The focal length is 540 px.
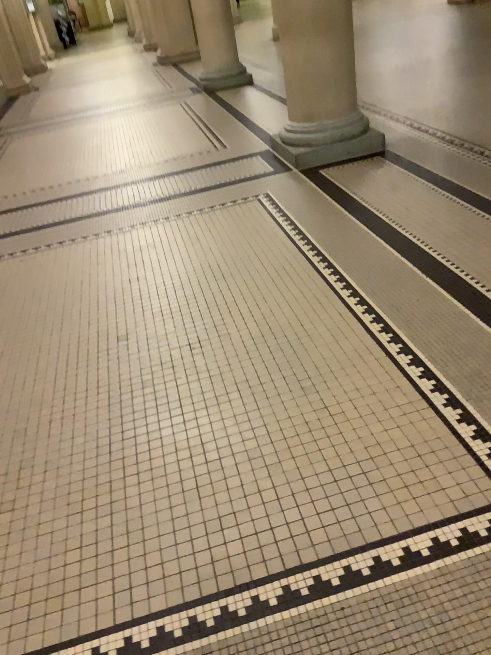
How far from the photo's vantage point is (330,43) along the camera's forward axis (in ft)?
12.7

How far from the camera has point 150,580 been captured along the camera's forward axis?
1.43 meters

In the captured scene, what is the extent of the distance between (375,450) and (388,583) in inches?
17.6

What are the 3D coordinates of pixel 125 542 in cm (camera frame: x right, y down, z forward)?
(-34, 64, 155)

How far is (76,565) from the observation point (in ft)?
4.96

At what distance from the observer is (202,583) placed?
140cm

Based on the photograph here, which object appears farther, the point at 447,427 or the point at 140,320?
the point at 140,320

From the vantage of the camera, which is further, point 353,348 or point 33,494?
point 353,348

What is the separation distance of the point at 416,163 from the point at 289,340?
90.9 inches

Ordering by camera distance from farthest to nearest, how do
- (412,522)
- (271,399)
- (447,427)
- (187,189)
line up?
(187,189)
(271,399)
(447,427)
(412,522)

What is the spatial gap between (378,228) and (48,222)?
2.51 metres

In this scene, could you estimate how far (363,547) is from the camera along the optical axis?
140 centimetres

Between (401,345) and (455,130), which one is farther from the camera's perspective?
(455,130)

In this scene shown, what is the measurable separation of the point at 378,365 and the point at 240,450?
24.5 inches

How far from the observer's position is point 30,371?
2424 millimetres

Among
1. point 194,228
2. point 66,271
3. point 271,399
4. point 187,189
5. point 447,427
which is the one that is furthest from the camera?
point 187,189

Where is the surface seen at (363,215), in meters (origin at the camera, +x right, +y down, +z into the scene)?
(0.72, -0.64, 3.26)

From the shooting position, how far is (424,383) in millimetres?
1894

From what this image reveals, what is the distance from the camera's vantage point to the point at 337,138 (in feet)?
13.8

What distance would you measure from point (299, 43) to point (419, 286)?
92.8 inches

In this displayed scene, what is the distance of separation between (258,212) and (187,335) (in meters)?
1.44

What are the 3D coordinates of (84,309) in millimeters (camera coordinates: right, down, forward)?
(-837, -57, 2832)

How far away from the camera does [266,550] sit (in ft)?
4.76
